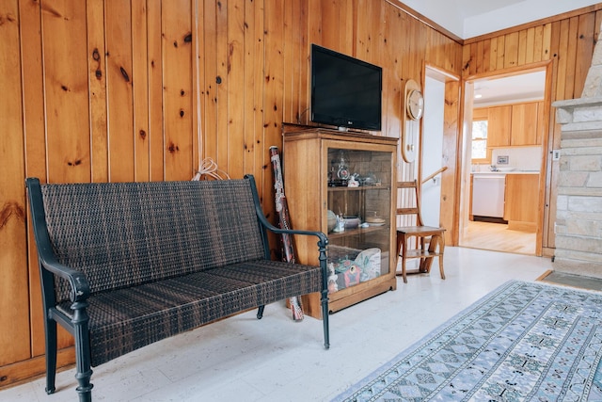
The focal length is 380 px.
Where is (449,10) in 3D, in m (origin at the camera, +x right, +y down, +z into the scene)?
(1.75, -2.24, 4.47)

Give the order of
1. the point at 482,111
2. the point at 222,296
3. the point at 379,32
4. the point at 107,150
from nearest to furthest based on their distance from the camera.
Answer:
1. the point at 222,296
2. the point at 107,150
3. the point at 379,32
4. the point at 482,111

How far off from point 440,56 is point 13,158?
4.29 m

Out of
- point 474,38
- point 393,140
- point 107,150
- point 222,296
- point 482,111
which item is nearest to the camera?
point 222,296

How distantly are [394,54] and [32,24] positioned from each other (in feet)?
10.00

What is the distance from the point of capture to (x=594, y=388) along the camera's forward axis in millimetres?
1635

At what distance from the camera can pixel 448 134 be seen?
195 inches

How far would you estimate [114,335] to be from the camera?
128 cm

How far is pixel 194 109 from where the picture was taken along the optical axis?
2.28m

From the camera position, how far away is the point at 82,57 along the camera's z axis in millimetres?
1851

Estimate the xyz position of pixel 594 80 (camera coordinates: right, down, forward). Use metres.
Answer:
(2.81, -1.15, 3.63)

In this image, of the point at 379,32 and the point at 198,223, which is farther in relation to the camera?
the point at 379,32

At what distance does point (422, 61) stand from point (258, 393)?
3.78m

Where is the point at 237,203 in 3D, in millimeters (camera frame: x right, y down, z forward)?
(-385, 17, 2301)

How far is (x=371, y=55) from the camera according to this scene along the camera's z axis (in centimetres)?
350

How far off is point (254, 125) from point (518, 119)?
6857 mm

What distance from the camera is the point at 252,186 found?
2.42 meters

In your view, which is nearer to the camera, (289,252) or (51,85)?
(51,85)

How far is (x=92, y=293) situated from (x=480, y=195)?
7179 mm

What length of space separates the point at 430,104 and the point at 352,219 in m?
2.69

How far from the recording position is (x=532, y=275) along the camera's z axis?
351cm

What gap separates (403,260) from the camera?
3309mm
